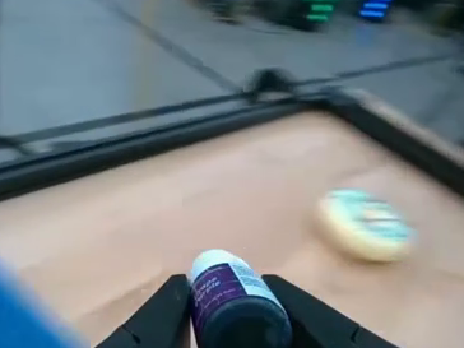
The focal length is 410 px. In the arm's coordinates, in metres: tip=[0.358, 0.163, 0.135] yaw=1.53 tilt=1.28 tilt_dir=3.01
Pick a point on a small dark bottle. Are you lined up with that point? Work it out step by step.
Small dark bottle: at (233, 318)
Where the gripper would land if lowered straight down: (223, 289)
Offset right in the image ~ -0.007 m (measured parallel to the ground, though from here the point appears right of the landing spot)
Offset up in the image ~ -0.025 m
Image right, in the arm's axes = (cos(yaw), sin(yaw)) = (cos(1.53), sin(1.53)) = (0.041, 0.999)
Image up, in the arm's axes = (-sin(yaw), cos(yaw)) = (-0.999, 0.041)
Move = offset right * image right + offset up * image up = -0.007 * (0.041, 0.999) + (-0.025) * (-0.999, 0.041) = (0.025, -0.008) m
Goal = tip + move = (0.358, 0.163) + (0.025, -0.008) = (0.383, 0.155) m
Distance to move = sqrt(0.025**2 + (-0.008)**2) = 0.026 m
Lined up (within 0.02 m)? 0.026 >= 0.02, so no
